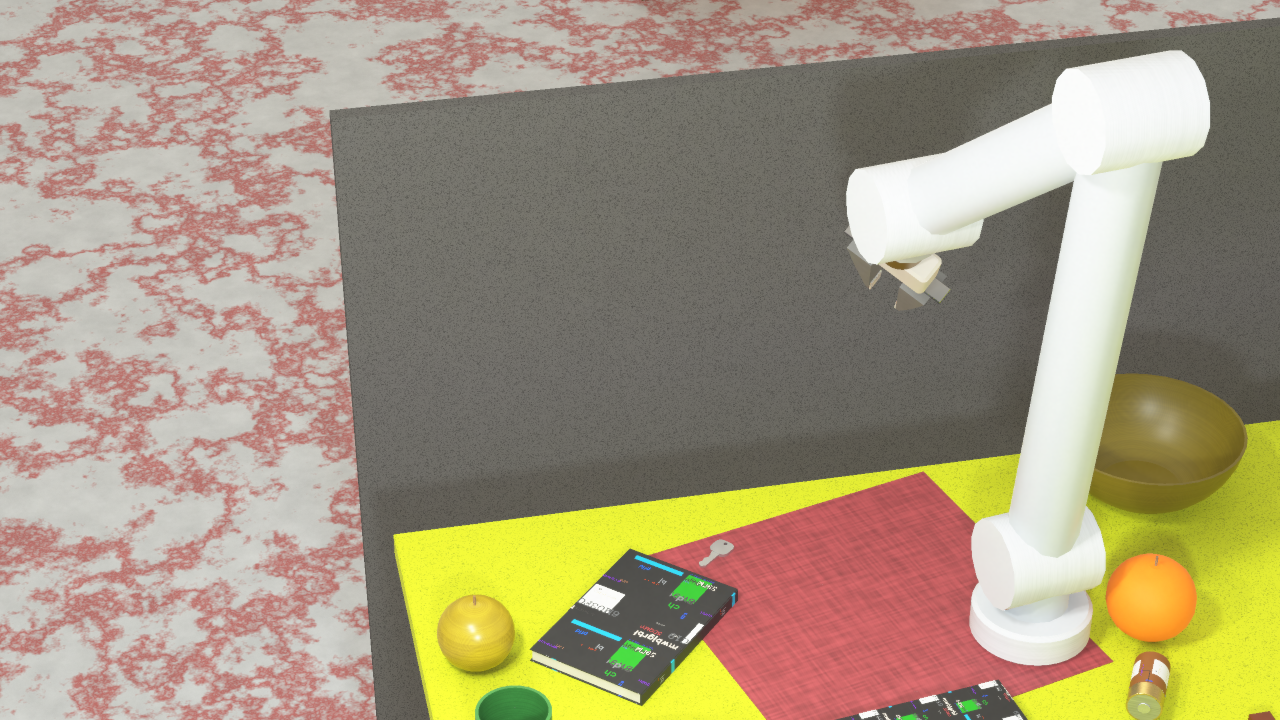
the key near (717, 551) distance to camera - 2.40 meters.
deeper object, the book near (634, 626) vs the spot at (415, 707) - The spot at (415, 707).
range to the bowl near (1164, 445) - 2.54 meters.
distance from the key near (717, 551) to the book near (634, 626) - 0.15 meters.
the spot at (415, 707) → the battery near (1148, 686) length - 1.04 meters.
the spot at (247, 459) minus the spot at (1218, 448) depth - 1.59 meters.
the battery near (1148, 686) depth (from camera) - 2.19 meters.
